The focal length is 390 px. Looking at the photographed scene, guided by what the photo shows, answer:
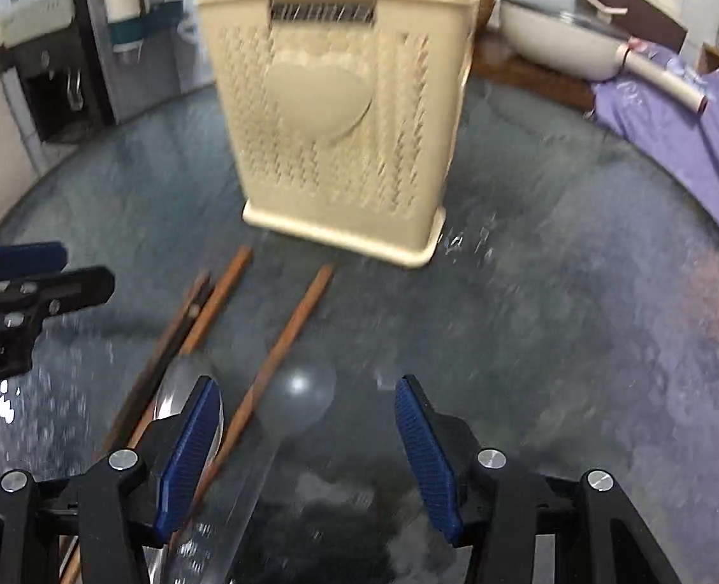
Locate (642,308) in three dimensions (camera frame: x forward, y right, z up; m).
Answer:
(0.224, 0.201, -0.013)

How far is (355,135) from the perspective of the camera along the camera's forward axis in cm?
19.0

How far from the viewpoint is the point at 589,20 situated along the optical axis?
51.9 cm

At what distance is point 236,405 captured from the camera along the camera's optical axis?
175mm

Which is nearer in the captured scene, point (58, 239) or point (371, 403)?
point (371, 403)

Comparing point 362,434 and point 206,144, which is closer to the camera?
point 362,434

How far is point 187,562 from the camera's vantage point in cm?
12.3

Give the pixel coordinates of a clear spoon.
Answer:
[299, 388]

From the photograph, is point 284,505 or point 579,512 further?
point 284,505

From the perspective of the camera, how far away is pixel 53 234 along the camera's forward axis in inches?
10.17

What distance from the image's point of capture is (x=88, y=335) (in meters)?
0.195

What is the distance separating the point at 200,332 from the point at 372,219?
0.117 m

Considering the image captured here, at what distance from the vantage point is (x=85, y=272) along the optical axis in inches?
5.38

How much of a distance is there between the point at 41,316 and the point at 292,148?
0.156 m

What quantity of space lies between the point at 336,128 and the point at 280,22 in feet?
0.204

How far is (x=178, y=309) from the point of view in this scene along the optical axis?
212 mm

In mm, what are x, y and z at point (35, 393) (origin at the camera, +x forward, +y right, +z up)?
(164, -184, -62)

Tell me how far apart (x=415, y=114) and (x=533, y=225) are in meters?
0.155
